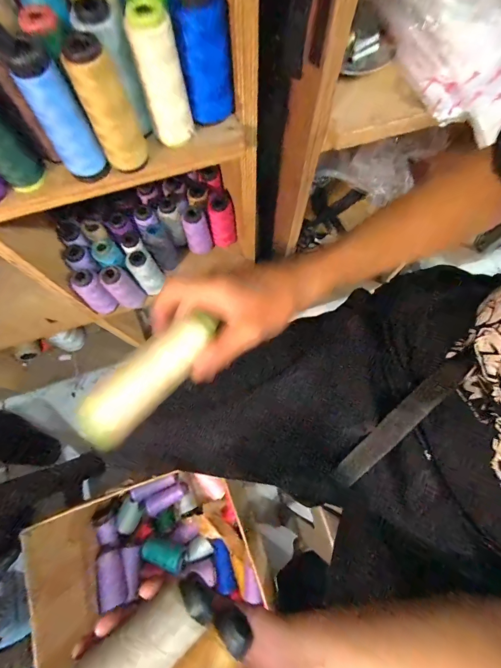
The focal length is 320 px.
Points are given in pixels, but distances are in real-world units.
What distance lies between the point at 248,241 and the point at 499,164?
44.3 cm

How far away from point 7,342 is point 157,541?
59.3 cm

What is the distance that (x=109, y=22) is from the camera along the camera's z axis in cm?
27.2

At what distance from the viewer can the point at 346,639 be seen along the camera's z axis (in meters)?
0.262

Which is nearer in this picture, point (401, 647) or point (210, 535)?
point (401, 647)

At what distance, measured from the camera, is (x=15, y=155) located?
1.035 feet

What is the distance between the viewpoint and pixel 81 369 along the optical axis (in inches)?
40.82

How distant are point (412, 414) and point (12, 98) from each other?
46.7 cm

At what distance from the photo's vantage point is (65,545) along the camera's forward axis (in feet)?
2.284

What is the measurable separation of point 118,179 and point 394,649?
1.707 ft

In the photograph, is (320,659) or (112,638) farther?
(320,659)

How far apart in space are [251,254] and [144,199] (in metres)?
0.226

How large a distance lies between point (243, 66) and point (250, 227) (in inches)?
11.05

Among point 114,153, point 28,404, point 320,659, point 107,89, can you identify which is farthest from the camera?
point 28,404

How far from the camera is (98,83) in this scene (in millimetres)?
271

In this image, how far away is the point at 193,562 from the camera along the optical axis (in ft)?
2.506

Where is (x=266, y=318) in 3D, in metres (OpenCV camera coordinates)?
(0.013, -0.012, 0.258)

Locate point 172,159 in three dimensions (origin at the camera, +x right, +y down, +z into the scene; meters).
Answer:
(-0.091, -0.203, 0.372)

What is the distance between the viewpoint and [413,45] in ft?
1.362

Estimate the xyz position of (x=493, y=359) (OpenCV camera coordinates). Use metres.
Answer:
(0.193, 0.020, 0.254)

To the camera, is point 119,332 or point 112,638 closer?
point 112,638

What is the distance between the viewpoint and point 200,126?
36.7cm

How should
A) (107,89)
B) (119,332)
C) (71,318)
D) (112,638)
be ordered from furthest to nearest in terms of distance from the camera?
(119,332) > (71,318) > (107,89) > (112,638)
